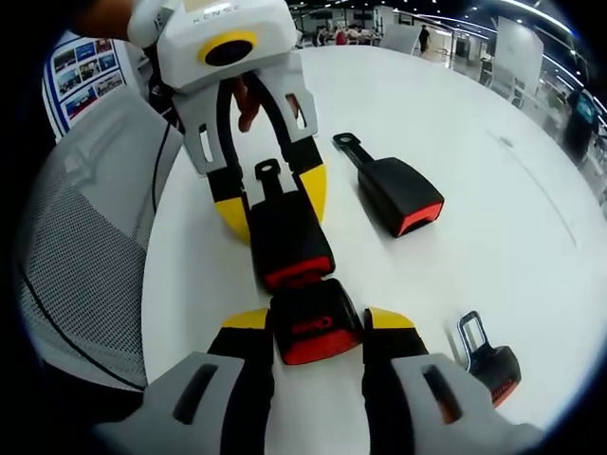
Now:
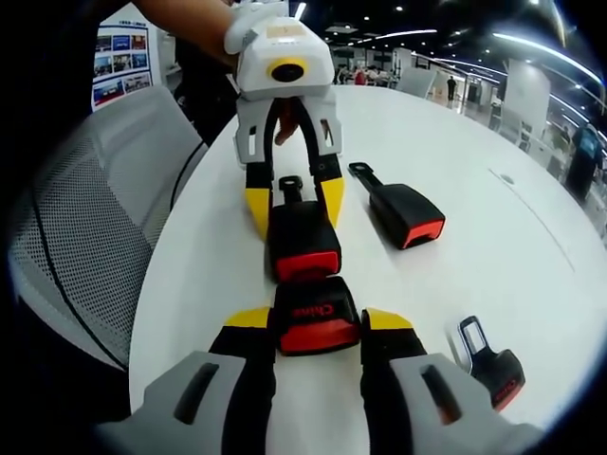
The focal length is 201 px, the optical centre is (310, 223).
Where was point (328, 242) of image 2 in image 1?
[317, 246]
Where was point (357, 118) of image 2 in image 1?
[339, 81]
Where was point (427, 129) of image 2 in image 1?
[416, 88]
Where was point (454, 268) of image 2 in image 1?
[454, 253]
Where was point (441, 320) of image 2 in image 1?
[440, 316]
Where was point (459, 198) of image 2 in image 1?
[457, 167]
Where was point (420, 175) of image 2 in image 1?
[413, 143]
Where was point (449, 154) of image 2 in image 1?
[442, 115]
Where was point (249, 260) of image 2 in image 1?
[236, 264]
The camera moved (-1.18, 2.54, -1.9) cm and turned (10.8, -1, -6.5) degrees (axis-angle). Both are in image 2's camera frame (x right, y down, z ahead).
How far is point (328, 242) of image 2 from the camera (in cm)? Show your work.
Same point in image 1: (317, 246)
Lens distortion: small
Without the rotation = (317, 246) rotated by (-10.8, 1, 6.5) degrees = (316, 287)
Shift in y = 287 - 242 = 45 px
Pixels from centre = 287 - 223 = 64 px
Depth = (focal length * move down - pixels from centre * move ahead) / shift = (201 * 2.54 - 64 * (-1.9)) / 45 = (510.54 - (-121.6)) / 45 = 632.14 / 45 = 14.0 cm
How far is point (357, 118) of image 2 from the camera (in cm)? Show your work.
Same point in image 1: (339, 81)
Lens distortion: too large to triangulate
Estimated depth: about 54.2 cm
